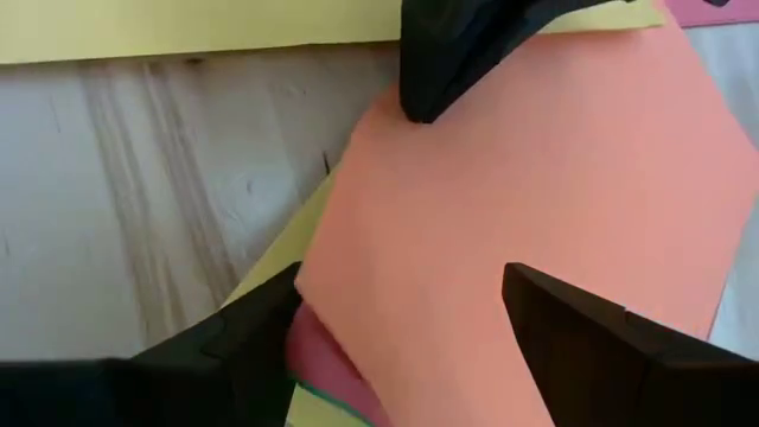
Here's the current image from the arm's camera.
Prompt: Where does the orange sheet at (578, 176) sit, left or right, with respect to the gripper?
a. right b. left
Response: a. right

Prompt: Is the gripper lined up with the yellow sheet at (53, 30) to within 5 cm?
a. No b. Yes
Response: a. No

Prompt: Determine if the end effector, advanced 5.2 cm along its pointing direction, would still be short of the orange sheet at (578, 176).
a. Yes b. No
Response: a. Yes

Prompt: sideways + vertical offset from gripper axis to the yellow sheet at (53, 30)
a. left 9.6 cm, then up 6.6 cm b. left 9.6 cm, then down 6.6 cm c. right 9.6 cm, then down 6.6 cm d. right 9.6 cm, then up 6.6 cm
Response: a. left 9.6 cm, then up 6.6 cm

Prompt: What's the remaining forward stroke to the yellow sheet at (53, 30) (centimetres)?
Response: 1.6 cm

